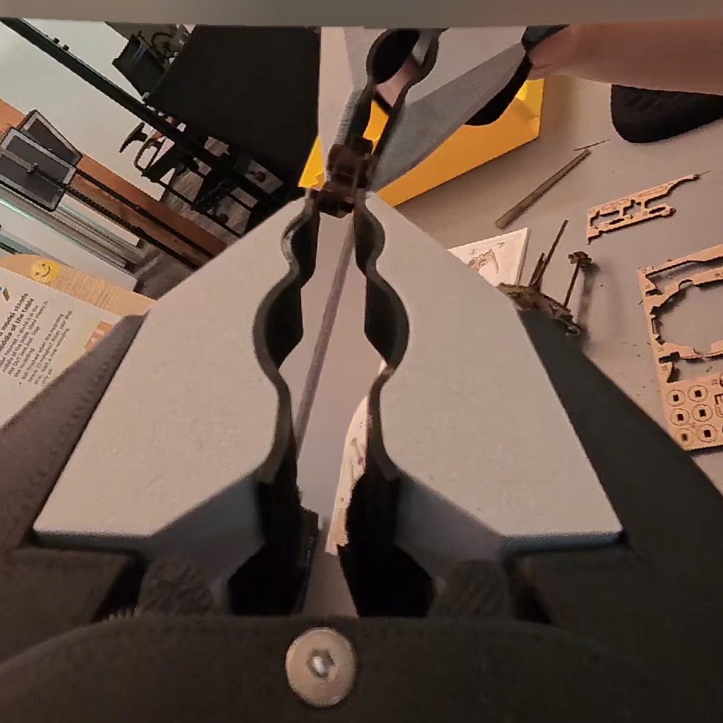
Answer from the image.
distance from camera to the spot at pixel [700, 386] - 35.9 centimetres
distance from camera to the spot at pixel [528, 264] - 50.9 centimetres
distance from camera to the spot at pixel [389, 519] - 7.8 centimetres
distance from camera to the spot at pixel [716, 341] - 36.6 centimetres
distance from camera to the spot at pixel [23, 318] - 53.0 centimetres
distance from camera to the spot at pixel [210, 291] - 9.9 centimetres
